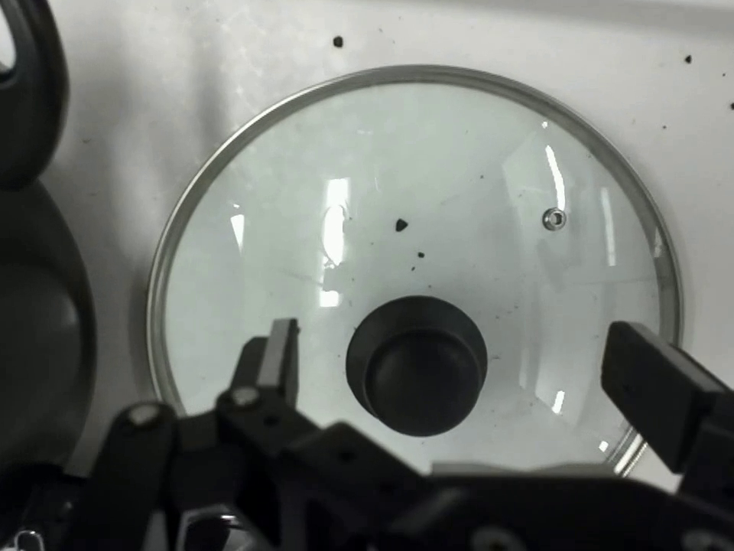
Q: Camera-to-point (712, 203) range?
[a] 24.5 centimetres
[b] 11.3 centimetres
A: a
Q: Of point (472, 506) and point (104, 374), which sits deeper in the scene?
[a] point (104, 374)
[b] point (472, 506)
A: a
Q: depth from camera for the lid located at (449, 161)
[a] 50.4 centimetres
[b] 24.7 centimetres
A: b
